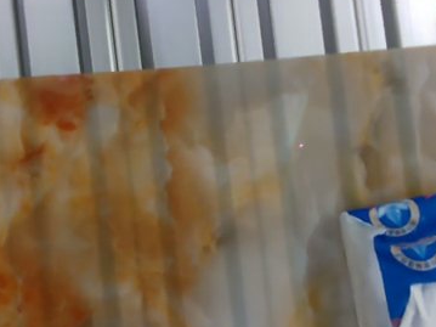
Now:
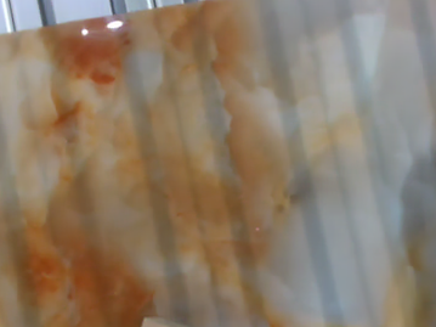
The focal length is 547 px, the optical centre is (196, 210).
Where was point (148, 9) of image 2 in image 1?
[111, 71]
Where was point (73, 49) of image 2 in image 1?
[43, 99]
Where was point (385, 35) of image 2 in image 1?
[306, 112]
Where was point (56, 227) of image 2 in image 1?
[14, 249]
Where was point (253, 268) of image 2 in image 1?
[179, 298]
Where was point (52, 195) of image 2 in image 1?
[13, 221]
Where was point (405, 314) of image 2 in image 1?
out of view
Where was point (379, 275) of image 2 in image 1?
[284, 313]
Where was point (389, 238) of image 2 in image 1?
[295, 283]
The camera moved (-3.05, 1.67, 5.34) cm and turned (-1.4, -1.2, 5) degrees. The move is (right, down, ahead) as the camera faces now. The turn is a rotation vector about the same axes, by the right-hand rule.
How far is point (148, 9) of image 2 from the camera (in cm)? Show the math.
In image 1: (111, 71)
Lens distortion: small
Corrected for the turn = (111, 71) rotated by (1.4, 1.2, -5) degrees = (110, 65)
Disparity in y = 65 − 9 = 56 px
Pixels from centre = 65 − 210 = -145 px
Depth = (focal length × move down − pixels from centre × move ahead) ÷ disparity = (547 × 1.67 − (-145) × 5.34) ÷ 56 = (913.49 − (-774.3)) ÷ 56 = 1687.79 ÷ 56 = 30.1 cm
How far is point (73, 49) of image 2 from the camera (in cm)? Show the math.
In image 1: (43, 99)
Lens distortion: small
Corrected for the turn = (43, 99) rotated by (1.4, 1.2, -5) degrees = (45, 99)
Disparity in y = 99 − 49 = 50 px
Pixels from centre = 99 − 210 = -111 px
Depth = (focal length × move down − pixels from centre × move ahead) ÷ disparity = (547 × 1.67 − (-111) × 5.34) ÷ 50 = (913.49 − (-592.74)) ÷ 50 = 1506.23 ÷ 50 = 30.1 cm
